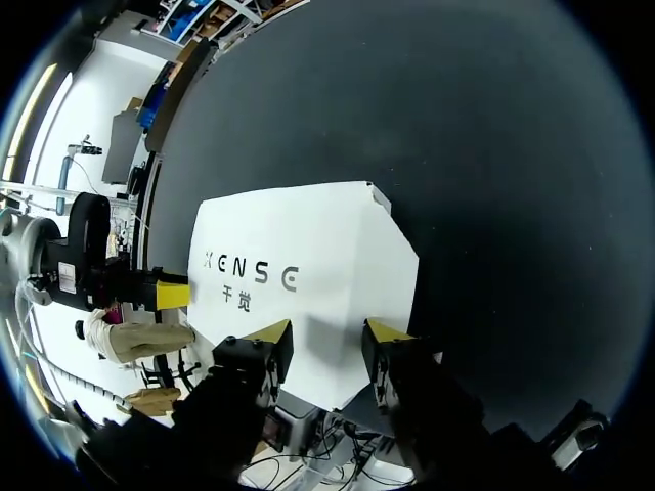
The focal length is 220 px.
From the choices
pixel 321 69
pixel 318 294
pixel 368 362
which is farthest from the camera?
pixel 321 69

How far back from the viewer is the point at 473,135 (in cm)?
11.2

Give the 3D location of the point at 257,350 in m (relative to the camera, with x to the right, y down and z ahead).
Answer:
(-0.029, 0.042, 0.075)

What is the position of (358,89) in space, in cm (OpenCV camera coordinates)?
(2.7, -14.6, 16.2)

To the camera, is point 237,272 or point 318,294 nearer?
point 318,294

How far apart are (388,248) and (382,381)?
0.231 ft

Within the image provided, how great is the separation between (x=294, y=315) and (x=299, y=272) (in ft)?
0.086

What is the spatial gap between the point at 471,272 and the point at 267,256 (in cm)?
13.3

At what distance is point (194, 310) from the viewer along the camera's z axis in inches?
7.58

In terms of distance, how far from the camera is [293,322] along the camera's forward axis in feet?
0.403

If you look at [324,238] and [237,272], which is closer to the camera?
[324,238]

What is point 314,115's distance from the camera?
0.185m

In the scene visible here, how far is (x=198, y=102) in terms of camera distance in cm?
41.6

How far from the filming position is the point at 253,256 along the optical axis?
0.150 metres

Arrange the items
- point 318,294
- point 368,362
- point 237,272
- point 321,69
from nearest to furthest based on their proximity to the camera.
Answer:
point 368,362 → point 318,294 → point 237,272 → point 321,69

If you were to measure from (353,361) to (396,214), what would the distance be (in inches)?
3.84

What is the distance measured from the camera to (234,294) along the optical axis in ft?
0.515

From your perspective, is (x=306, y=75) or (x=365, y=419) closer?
(x=365, y=419)

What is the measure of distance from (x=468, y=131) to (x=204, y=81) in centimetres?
75.3

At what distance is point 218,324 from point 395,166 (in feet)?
0.646

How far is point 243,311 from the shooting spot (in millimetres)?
150

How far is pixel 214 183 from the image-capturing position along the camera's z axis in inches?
10.57

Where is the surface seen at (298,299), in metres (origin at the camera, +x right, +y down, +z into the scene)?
(-0.019, 0.031, 0.124)
